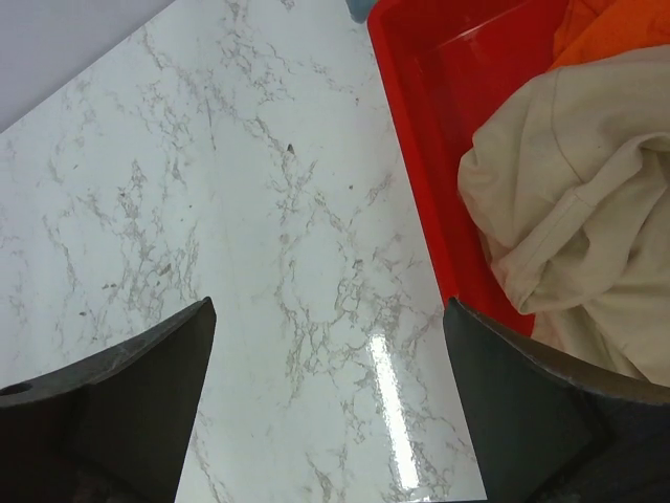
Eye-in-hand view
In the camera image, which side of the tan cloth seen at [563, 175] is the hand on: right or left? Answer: left
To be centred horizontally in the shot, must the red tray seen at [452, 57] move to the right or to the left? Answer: left
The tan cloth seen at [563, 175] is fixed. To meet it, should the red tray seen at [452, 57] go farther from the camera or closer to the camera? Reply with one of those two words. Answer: closer
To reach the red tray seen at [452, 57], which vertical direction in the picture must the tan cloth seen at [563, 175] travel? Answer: up
